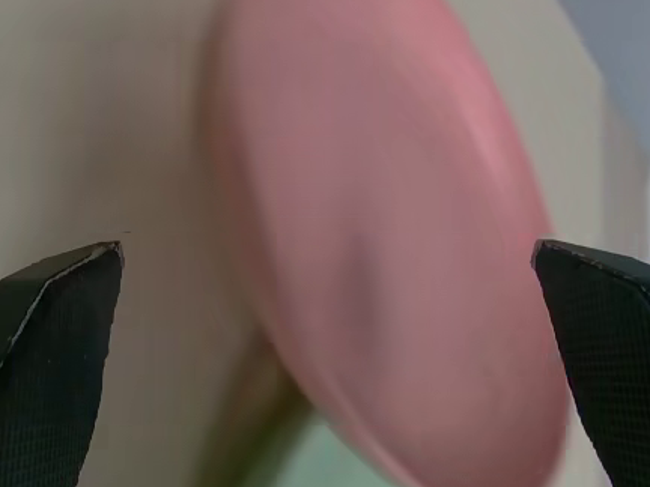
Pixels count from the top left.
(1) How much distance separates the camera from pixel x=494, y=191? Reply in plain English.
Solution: In camera coordinates, pixel x=494, y=191 has a depth of 275 mm.
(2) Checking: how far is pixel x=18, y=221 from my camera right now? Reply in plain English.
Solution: In camera coordinates, pixel x=18, y=221 has a depth of 111 mm.
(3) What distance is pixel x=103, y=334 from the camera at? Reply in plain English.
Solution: From where the picture was taken, pixel x=103, y=334 is about 90 mm away.
